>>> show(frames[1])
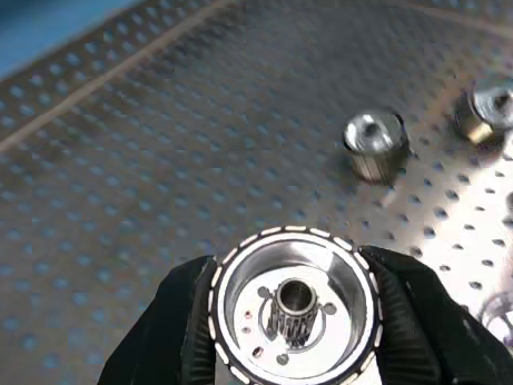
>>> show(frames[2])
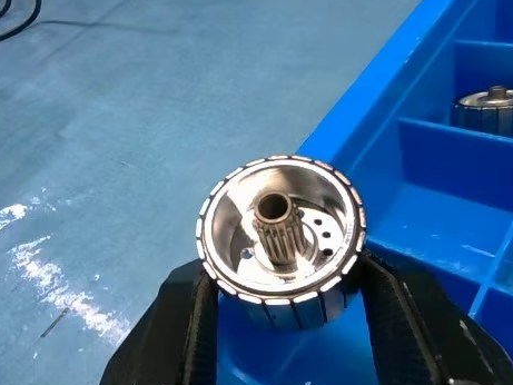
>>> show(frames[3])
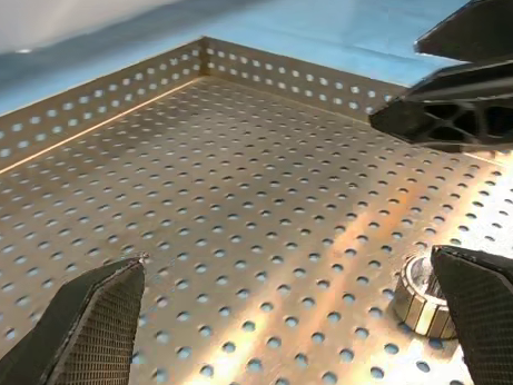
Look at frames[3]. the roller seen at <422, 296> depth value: 8.0 in
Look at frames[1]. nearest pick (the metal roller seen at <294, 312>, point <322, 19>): the metal roller seen at <294, 312>
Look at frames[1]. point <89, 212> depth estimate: 12.4 in
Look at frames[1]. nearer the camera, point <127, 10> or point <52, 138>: point <52, 138>
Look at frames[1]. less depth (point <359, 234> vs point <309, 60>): point <359, 234>
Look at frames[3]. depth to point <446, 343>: 8.2 in
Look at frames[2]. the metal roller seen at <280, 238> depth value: 3.7 in
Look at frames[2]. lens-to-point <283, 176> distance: 4.3 in
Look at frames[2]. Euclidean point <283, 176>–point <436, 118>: 4.7 in
